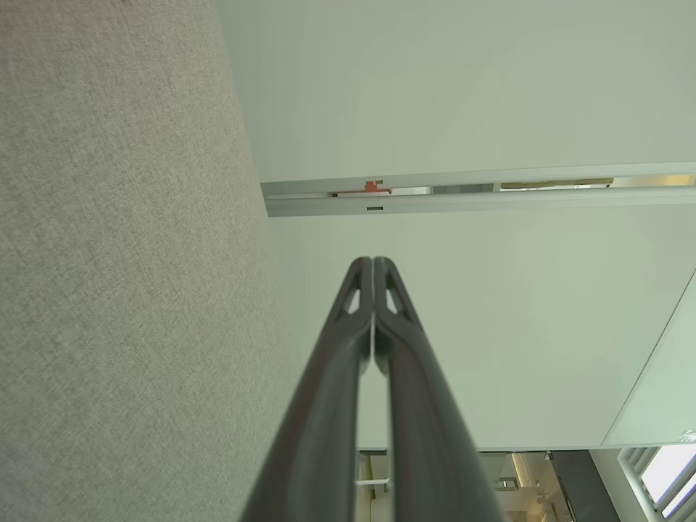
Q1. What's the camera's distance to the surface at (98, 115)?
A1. 17.6 cm from the camera.

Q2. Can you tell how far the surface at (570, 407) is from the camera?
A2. Around 104.9 cm.

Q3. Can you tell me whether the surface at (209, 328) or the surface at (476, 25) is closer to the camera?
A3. That would be the surface at (209, 328).

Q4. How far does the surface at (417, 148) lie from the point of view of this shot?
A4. About 67.3 cm from the camera.

